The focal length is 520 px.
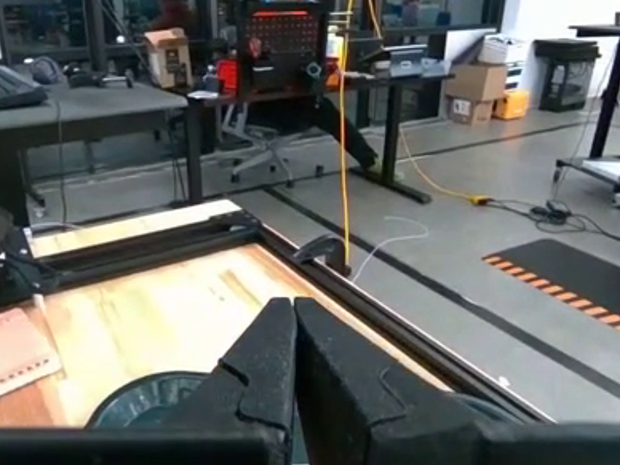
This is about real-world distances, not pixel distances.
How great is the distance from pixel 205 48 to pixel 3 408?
9.428 feet

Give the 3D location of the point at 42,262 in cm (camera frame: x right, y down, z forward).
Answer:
(-34.9, 4.0, 64.1)

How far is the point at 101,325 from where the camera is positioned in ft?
1.829

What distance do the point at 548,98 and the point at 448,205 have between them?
3002 mm

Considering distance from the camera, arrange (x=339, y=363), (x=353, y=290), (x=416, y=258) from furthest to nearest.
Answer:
(x=416, y=258) > (x=353, y=290) > (x=339, y=363)

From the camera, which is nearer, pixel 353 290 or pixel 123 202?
pixel 353 290

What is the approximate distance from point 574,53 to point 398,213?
3.263m

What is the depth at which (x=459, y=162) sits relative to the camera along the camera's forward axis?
13.600 feet

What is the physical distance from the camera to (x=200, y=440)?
3.4 cm

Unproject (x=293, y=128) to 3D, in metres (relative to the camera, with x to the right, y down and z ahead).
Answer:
(-0.098, -0.560, 2.805)

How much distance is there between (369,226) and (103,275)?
2414 millimetres

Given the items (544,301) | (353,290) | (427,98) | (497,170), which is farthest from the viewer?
(427,98)

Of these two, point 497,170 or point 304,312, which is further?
point 497,170

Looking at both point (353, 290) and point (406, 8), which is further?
point (406, 8)

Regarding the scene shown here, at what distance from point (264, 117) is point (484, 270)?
132.7 cm

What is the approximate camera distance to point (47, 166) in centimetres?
324.6

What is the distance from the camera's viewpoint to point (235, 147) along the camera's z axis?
391.0cm

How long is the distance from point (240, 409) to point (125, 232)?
29.50 inches

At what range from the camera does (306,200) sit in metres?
3.283

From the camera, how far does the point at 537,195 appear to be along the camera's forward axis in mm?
3505

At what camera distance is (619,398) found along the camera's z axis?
181.8cm

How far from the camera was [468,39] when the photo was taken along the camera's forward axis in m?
5.107

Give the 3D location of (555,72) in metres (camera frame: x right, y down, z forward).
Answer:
(2.417, -1.595, 5.449)
